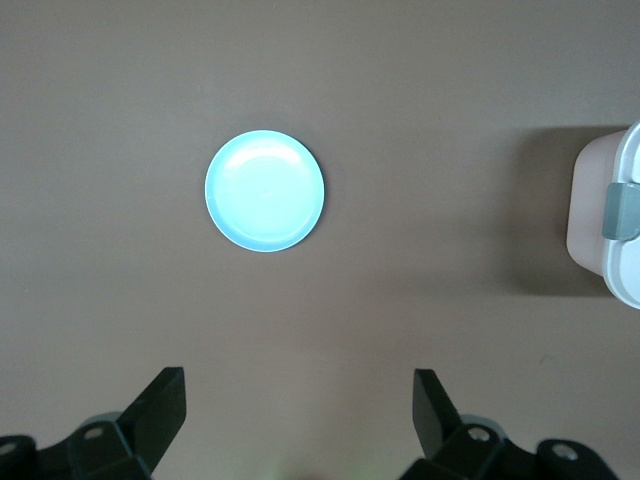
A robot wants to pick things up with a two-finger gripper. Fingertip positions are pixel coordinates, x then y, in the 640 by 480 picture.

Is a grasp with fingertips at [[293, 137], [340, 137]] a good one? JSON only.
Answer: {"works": false, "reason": "finger_hits_object"}

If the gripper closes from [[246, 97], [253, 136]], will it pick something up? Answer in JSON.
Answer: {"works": false, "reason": "finger_hits_object"}

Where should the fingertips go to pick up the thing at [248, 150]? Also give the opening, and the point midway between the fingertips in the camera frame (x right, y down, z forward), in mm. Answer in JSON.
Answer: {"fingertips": [[252, 126], [260, 164]], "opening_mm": 58, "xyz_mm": [-103, -152, 596]}

